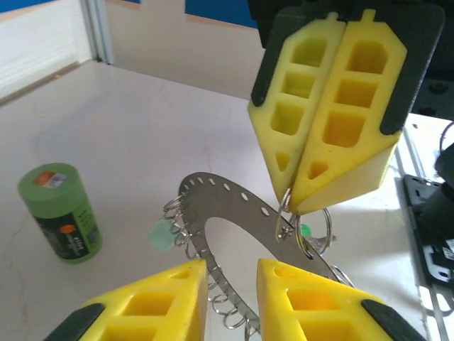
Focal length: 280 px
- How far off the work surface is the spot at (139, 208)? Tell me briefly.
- Relative to the work surface, the height of the spot at (139, 208) is 0.0 inches.
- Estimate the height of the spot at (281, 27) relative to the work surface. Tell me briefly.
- Relative to the work surface, the height of the spot at (281, 27) is 10.8 inches.
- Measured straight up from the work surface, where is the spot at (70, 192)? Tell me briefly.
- The spot at (70, 192) is 4.1 inches above the work surface.
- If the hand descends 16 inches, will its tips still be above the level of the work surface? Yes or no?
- No.
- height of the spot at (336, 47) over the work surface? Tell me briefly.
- The spot at (336, 47) is 10.8 inches above the work surface.
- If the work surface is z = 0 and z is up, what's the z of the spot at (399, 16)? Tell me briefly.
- Relative to the work surface, the height of the spot at (399, 16) is 11.2 inches.
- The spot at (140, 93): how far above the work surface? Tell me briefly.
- Relative to the work surface, the height of the spot at (140, 93) is 0.0 inches.
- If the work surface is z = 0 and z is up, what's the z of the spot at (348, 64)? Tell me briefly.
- Measured up from the work surface, the spot at (348, 64) is at 10.7 inches.
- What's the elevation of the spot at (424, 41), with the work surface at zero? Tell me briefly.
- Measured up from the work surface, the spot at (424, 41) is at 11.1 inches.
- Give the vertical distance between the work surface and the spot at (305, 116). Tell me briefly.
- The spot at (305, 116) is 10.0 inches above the work surface.
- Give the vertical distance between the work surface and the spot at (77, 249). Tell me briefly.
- Relative to the work surface, the height of the spot at (77, 249) is 1.1 inches.
